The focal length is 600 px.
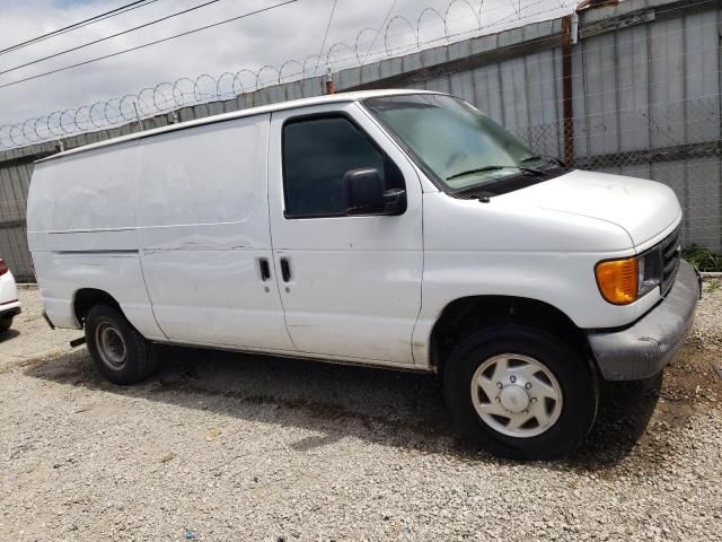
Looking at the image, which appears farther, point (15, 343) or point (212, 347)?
point (15, 343)

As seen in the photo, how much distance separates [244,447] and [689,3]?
19.3 ft

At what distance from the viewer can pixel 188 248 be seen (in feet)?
14.4

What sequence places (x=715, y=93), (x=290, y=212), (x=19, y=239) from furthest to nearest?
(x=19, y=239)
(x=715, y=93)
(x=290, y=212)

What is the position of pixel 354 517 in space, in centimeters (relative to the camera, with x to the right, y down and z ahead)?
(-3, 125, 302)

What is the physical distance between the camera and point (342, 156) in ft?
12.1

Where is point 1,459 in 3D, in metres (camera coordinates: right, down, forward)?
(-2.58, 1.35, 4.27)

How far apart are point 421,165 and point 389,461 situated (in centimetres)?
172

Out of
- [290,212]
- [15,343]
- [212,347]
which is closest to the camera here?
[290,212]

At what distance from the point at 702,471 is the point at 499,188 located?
180 centimetres

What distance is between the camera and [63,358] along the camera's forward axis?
6.75m

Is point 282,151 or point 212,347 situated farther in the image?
point 212,347

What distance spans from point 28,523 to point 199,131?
275cm

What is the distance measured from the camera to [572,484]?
3.03 metres

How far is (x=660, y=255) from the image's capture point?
3.17 m

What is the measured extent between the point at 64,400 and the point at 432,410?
11.1 ft

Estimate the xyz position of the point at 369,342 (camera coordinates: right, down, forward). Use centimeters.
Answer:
(5, 45, 371)

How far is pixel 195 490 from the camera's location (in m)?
3.47

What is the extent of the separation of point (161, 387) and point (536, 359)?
349 cm

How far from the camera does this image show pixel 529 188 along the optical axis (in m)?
3.41

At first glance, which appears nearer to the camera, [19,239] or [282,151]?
[282,151]

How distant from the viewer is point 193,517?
321cm

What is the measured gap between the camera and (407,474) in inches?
131
